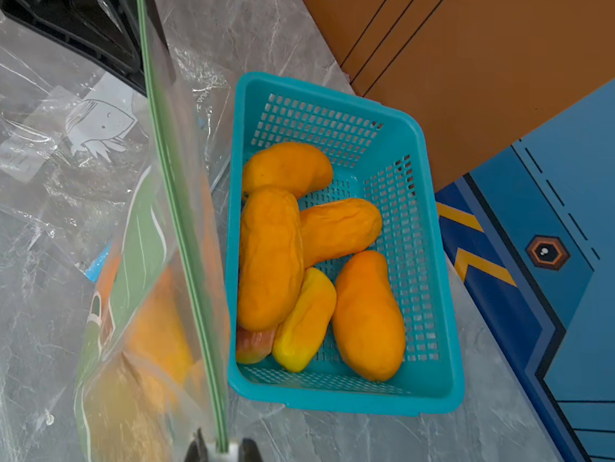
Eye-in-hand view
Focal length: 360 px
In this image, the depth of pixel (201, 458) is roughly 3.1 inches.
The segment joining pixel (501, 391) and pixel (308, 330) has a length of 13.1 inches.
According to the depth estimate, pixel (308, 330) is 16.4 inches from the camera.
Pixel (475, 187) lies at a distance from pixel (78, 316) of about 22.1 inches.
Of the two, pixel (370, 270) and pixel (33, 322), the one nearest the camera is pixel (33, 322).
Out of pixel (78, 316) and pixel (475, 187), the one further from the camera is pixel (475, 187).
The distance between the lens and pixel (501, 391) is 23.0 inches.
